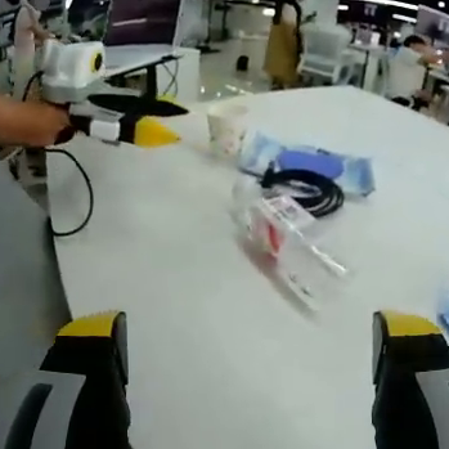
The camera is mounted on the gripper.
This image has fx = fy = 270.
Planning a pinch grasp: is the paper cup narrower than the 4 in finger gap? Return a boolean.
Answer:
true
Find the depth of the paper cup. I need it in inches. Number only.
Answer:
15.9
